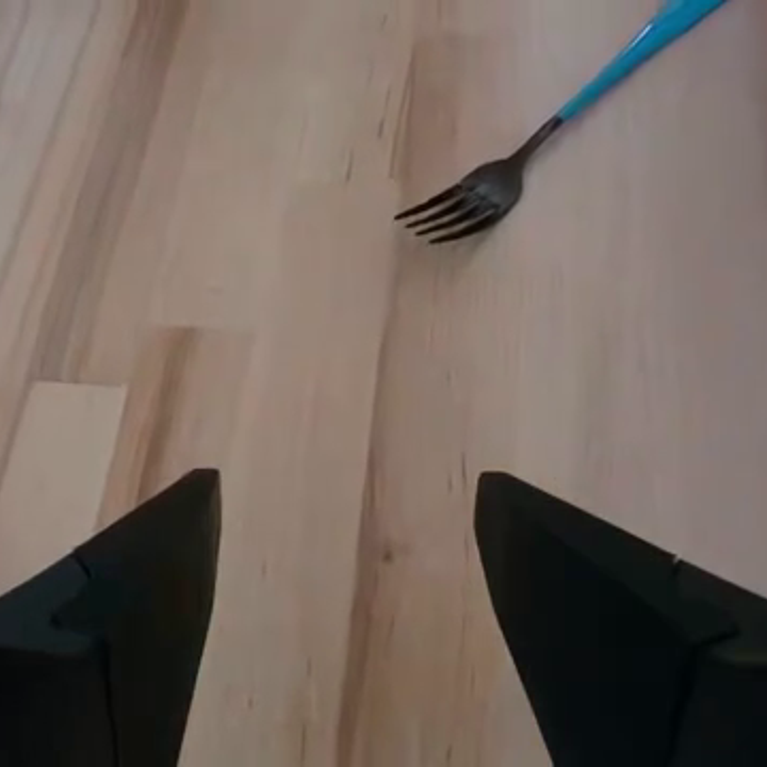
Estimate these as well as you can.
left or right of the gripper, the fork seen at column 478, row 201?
Right
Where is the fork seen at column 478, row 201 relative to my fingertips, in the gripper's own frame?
Right: 5.6 cm, up: 3.4 cm and forward: 16.4 cm
